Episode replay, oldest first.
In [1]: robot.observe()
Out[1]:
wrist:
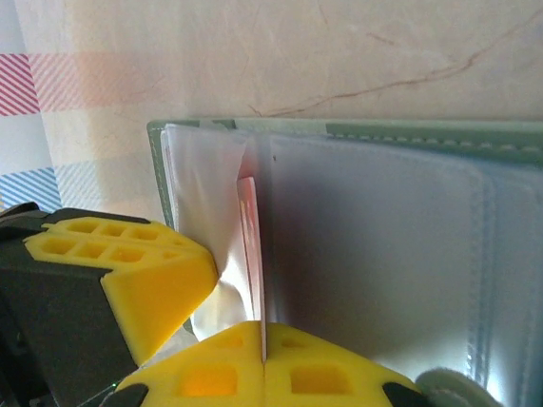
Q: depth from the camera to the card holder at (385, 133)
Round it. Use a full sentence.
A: Judging by eye, the card holder at (385, 133) is 3 inches from the camera.
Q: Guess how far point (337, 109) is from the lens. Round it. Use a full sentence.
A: Measured from the camera, point (337, 109) is 3 inches away.
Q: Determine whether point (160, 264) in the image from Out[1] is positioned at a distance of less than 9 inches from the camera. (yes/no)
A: Yes.
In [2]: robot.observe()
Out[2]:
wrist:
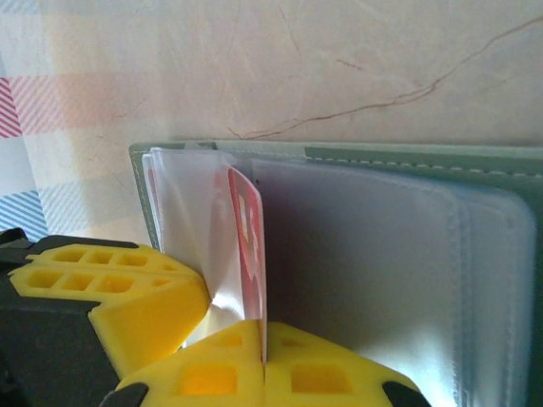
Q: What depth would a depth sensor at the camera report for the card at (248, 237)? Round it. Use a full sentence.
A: In camera coordinates, the card at (248, 237) has a depth of 4 inches.
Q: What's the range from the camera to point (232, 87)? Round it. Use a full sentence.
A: From the lens, point (232, 87) is about 4 inches away.
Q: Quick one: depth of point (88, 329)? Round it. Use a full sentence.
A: The depth of point (88, 329) is 4 inches.
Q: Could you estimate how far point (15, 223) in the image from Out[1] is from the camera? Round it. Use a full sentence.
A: Judging by eye, point (15, 223) in the image from Out[1] is 5 inches from the camera.
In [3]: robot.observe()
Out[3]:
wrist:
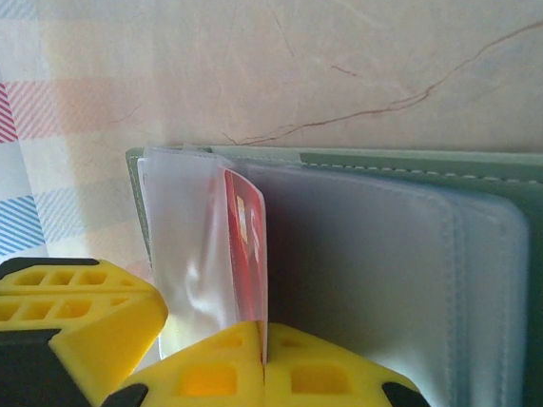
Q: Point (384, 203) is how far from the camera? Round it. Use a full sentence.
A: The camera sees point (384, 203) at a depth of 3 inches.
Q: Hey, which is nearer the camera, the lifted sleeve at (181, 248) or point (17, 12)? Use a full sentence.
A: In the comparison between the lifted sleeve at (181, 248) and point (17, 12), the closer to the camera is the lifted sleeve at (181, 248).
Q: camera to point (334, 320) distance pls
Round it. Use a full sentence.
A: The camera sees point (334, 320) at a depth of 4 inches.
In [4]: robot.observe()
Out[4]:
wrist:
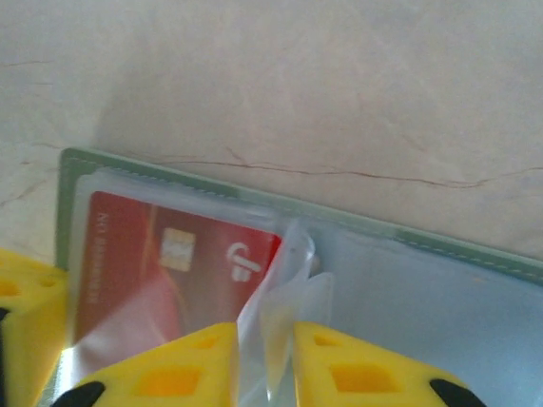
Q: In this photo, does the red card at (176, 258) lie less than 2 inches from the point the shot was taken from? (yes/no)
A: No.
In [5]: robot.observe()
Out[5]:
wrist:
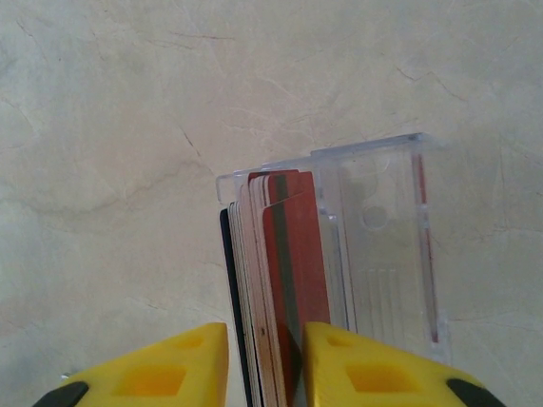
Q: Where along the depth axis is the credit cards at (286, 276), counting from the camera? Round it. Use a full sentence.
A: Relative to the camera, the credit cards at (286, 276) sit at a depth of 4 inches.
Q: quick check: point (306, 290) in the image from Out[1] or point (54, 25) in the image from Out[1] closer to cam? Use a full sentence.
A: When point (306, 290) in the image from Out[1] and point (54, 25) in the image from Out[1] are compared by distance to the camera, the closer is point (306, 290) in the image from Out[1].
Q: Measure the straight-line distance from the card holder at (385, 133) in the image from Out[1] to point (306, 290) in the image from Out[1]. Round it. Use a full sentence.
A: Taking depth into account, the card holder at (385, 133) in the image from Out[1] and point (306, 290) in the image from Out[1] are 2 inches apart.
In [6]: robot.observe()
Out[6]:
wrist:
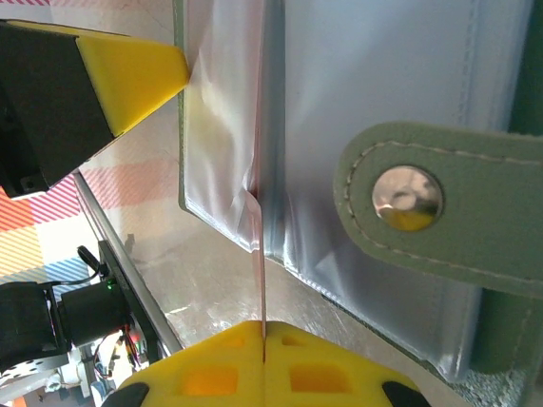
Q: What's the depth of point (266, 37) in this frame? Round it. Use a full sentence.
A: Point (266, 37) sits 4 inches from the camera.
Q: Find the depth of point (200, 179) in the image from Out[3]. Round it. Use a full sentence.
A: The estimated depth of point (200, 179) in the image from Out[3] from the camera is 5 inches.
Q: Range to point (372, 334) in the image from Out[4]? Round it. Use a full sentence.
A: The distance from the camera to point (372, 334) in the image from Out[4] is 4 inches.
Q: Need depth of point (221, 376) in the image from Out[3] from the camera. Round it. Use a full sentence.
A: Point (221, 376) in the image from Out[3] is at a depth of 3 inches.
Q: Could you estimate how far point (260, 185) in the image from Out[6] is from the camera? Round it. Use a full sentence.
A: The camera sees point (260, 185) in the image from Out[6] at a depth of 5 inches.
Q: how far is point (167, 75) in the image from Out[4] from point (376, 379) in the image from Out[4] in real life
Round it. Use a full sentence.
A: Measured point to point, point (376, 379) in the image from Out[4] and point (167, 75) in the image from Out[4] are 4 inches apart.
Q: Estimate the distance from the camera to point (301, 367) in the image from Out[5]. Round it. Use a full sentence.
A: From where the picture was taken, point (301, 367) in the image from Out[5] is about 4 inches away.
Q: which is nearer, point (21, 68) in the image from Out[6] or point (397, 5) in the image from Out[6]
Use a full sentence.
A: Between point (21, 68) in the image from Out[6] and point (397, 5) in the image from Out[6], the one closer to the camera is point (397, 5) in the image from Out[6].
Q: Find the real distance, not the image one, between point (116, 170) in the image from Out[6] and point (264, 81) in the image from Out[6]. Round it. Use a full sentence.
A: Taking depth into account, point (116, 170) in the image from Out[6] and point (264, 81) in the image from Out[6] are 11 inches apart.
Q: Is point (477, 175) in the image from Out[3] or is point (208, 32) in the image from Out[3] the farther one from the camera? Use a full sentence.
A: Between point (208, 32) in the image from Out[3] and point (477, 175) in the image from Out[3], the one that lies farther from the camera is point (208, 32) in the image from Out[3].
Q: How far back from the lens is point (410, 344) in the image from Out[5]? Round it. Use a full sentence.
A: The distance between the camera and point (410, 344) in the image from Out[5] comes out to 7 inches.
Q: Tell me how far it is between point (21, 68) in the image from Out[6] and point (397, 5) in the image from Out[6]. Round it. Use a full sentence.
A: Point (21, 68) in the image from Out[6] and point (397, 5) in the image from Out[6] are 5 inches apart.
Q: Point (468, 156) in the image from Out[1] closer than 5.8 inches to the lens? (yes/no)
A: Yes.
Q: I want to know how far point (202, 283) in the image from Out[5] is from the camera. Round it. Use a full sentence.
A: Point (202, 283) in the image from Out[5] has a depth from the camera of 9 inches.
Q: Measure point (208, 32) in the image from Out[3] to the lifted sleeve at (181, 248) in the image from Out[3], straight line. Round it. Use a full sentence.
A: distance from point (208, 32) in the image from Out[3] to the lifted sleeve at (181, 248) in the image from Out[3] is roughly 3 inches
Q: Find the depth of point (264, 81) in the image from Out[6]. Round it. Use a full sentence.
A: The distance between the camera and point (264, 81) in the image from Out[6] comes out to 4 inches.
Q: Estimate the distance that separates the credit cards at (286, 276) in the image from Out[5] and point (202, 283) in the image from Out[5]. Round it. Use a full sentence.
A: Taking depth into account, the credit cards at (286, 276) in the image from Out[5] and point (202, 283) in the image from Out[5] are 6 inches apart.
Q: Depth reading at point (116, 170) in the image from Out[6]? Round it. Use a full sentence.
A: The picture puts point (116, 170) in the image from Out[6] at a depth of 14 inches.
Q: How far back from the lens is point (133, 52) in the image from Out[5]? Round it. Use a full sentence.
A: Point (133, 52) in the image from Out[5] has a depth from the camera of 9 inches.
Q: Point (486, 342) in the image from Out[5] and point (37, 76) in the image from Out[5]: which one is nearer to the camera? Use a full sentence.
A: Between point (486, 342) in the image from Out[5] and point (37, 76) in the image from Out[5], the one more in the foreground is point (486, 342) in the image from Out[5].
